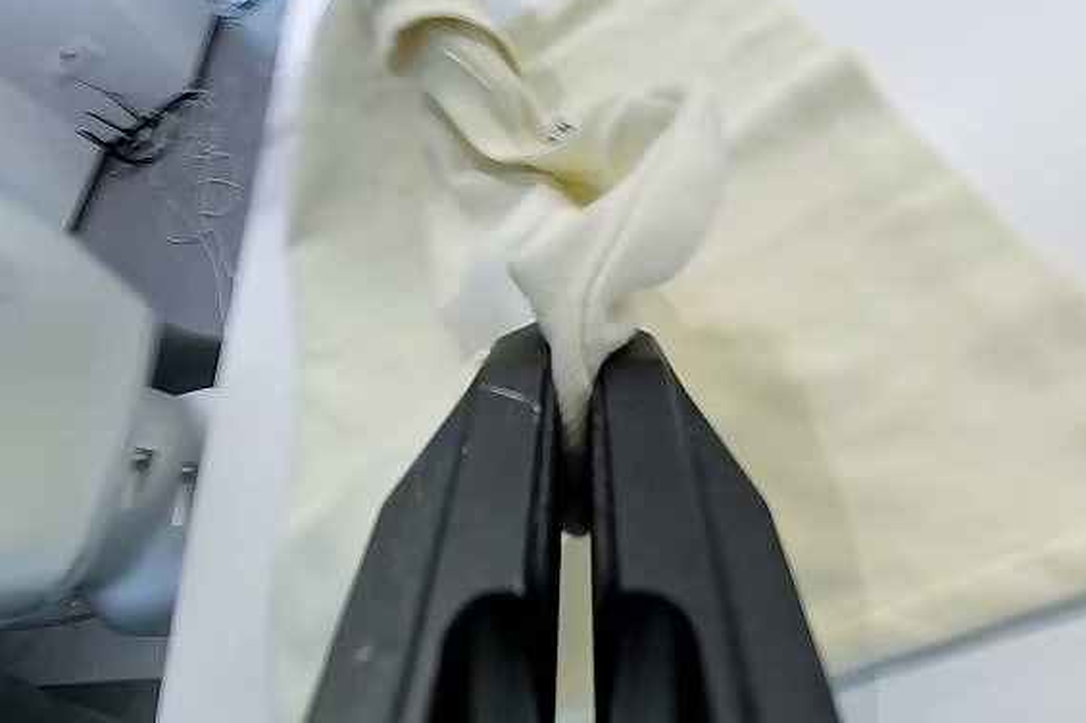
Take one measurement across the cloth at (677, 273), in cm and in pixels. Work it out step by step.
True span ≈ 28.8 cm
Edge pixels: (293, 257), (1073, 290)
Apparent span = √((1073 - 293)² + (290 - 257)²) = 781 px
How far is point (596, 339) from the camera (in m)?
0.077
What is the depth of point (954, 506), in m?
0.126
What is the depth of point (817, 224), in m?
0.175
